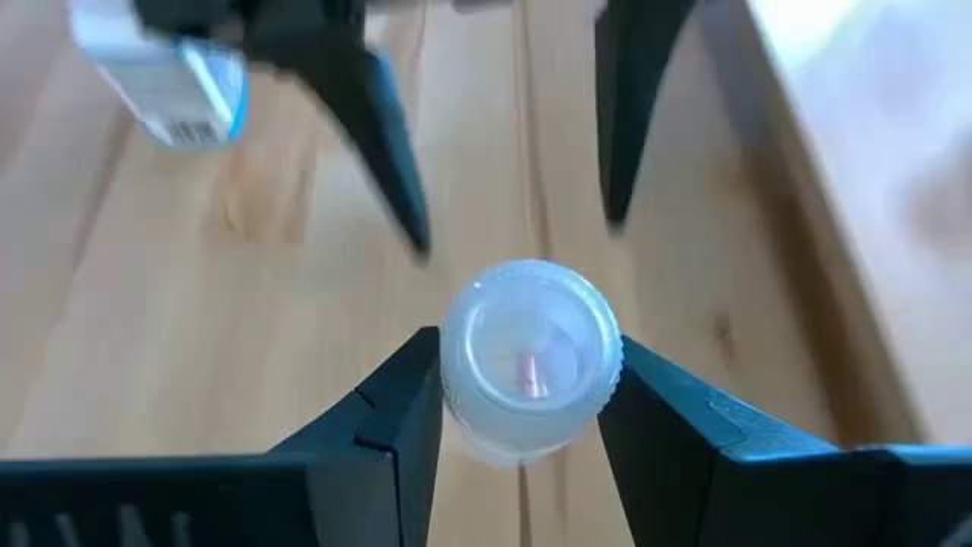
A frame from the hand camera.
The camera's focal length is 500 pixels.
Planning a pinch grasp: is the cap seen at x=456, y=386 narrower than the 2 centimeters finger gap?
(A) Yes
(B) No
B
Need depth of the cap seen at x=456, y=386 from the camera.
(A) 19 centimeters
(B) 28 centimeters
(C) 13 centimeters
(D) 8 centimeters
D
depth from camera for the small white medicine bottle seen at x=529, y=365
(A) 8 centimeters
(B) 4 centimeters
A
